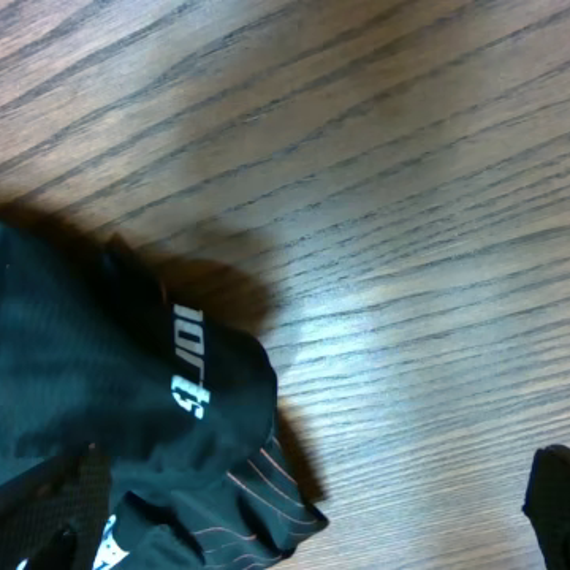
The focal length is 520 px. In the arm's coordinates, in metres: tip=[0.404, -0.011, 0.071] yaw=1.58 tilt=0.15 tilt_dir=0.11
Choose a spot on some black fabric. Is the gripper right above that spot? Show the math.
Black fabric: at (8, 357)
Where the gripper would land: (315, 259)
Error right in the image ≈ -0.084 m
Error up in the image ≈ -0.012 m
Image right, in the arm's axes = (cos(yaw), sin(yaw)) = (cos(1.58), sin(1.58)) = (-0.009, 1.000)
Image up, in the arm's axes = (-sin(yaw), cos(yaw)) = (-1.000, -0.009)
Move = error right × image right + error up × image up = -0.084 × (-0.009, 1.000) + (-0.012) × (-1.000, -0.009) = (0.013, -0.084) m
New position = tip + move = (0.404, -0.011) + (0.013, -0.084) = (0.417, -0.095) m
Length of the move = √(0.013² + (-0.084)²) = 0.085 m
Lined up (within 0.02 m)? 0.085 ≥ 0.02, so no
